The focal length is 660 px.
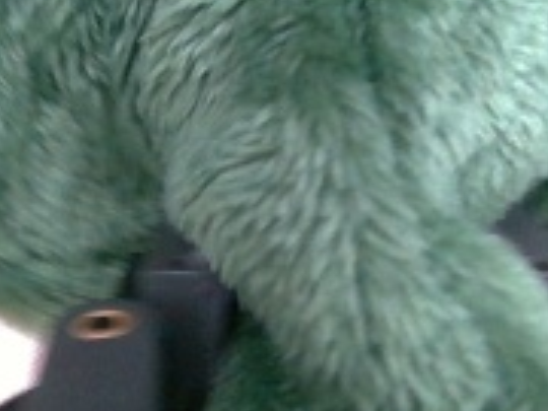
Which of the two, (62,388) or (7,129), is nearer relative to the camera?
(62,388)

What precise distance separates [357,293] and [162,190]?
32mm

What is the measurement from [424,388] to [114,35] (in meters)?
0.056

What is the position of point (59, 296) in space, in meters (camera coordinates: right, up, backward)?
(-0.030, -0.013, -0.094)

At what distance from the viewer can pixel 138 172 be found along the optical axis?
0.295 ft

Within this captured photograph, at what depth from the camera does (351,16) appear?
76mm

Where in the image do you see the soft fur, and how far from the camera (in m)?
(345, 117), 0.075 m

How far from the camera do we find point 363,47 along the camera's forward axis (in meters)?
0.076

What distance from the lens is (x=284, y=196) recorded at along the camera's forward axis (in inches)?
2.97

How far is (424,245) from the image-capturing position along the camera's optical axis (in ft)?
0.239

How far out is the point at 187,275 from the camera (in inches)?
3.13

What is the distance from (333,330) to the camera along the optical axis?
72 mm

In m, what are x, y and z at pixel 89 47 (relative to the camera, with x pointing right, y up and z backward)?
(-0.024, 0.021, -0.085)

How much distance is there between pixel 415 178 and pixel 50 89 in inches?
1.93

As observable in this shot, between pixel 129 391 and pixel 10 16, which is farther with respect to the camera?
pixel 10 16

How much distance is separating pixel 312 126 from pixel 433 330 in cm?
2.6

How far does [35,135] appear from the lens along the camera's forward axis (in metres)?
0.090

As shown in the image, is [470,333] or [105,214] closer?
[470,333]
